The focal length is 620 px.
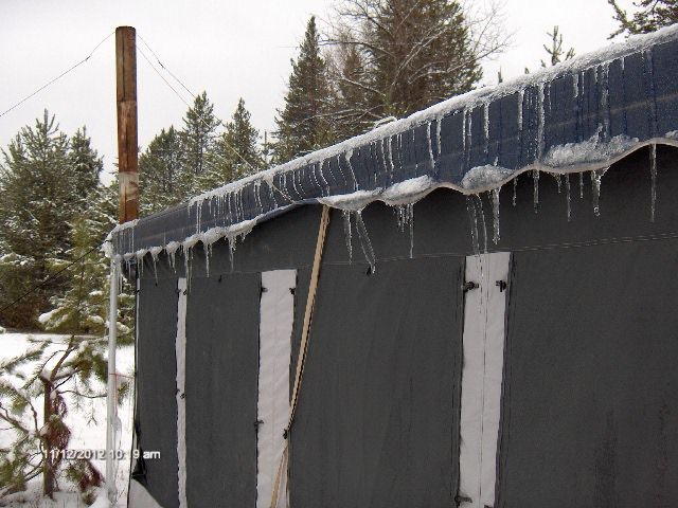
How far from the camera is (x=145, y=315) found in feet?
18.9

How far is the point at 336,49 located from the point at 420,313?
693 inches

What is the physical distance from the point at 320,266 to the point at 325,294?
15cm

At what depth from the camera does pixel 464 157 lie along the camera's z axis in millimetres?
2041

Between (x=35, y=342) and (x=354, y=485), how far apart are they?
5.28m

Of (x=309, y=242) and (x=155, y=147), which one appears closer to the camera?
(x=309, y=242)

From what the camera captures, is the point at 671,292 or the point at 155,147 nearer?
the point at 671,292

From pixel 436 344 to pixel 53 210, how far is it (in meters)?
21.2

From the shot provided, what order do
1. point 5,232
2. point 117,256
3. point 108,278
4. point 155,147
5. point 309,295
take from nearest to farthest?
point 309,295 < point 117,256 < point 108,278 < point 5,232 < point 155,147

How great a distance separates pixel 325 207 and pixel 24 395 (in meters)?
4.85

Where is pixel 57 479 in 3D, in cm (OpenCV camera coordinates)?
(-293, 236, 646)

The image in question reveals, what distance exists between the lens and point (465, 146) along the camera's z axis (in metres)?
2.04

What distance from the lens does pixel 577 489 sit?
5.82ft

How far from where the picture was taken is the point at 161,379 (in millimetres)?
5168

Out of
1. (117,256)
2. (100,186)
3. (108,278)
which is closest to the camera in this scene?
(117,256)

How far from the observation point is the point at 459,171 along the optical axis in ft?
6.69

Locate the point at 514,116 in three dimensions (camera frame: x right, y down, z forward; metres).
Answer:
(0.53, -0.41, 1.87)

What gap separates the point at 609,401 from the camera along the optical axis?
171 cm

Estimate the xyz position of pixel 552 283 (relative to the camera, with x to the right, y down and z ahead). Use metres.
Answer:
(0.66, 0.09, 1.92)

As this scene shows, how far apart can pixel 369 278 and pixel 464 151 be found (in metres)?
0.86

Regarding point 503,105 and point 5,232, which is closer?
point 503,105

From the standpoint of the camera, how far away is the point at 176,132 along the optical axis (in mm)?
36031

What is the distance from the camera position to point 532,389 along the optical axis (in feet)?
6.37
